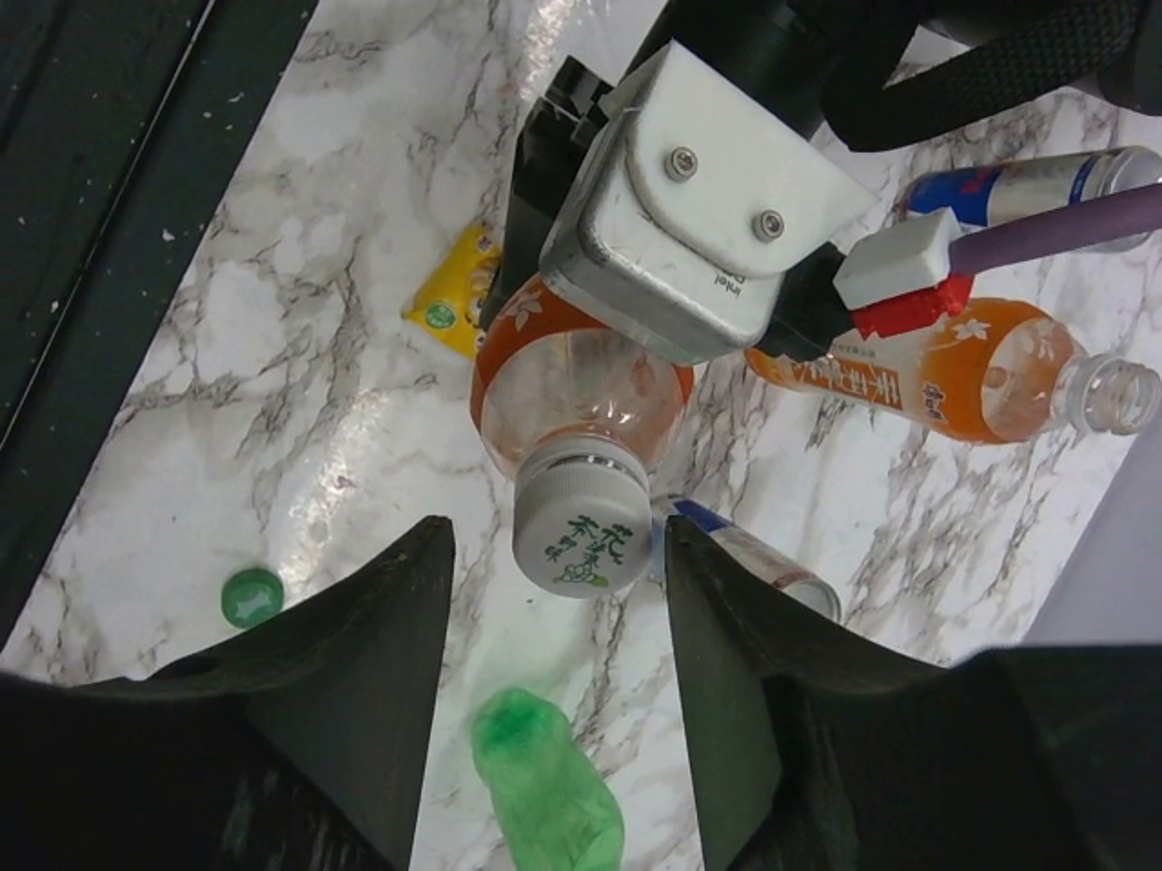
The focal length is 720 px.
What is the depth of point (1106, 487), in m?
0.626
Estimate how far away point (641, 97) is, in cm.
12.6
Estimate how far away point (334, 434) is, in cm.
37.1
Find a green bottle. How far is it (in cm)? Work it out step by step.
Location: (558, 815)
Endpoints: (493, 806), (593, 766)
Apparent span = sqrt((593 - 493)**2 + (806 - 766)**2) = 108 px
Physical span ~ 5.8 cm
Distance = focal length * physical span / apparent span = 720 * 5.8 / 108 = 38.7 cm
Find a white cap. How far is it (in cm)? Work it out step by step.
Location: (583, 516)
Endpoints: (581, 436), (581, 597)
Apparent span = 597 - 436 = 161 px
Physical span ~ 3.5 cm
Distance = focal length * physical span / apparent span = 720 * 3.5 / 161 = 15.7 cm
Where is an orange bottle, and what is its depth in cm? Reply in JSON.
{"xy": [994, 376], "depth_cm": 28.6}
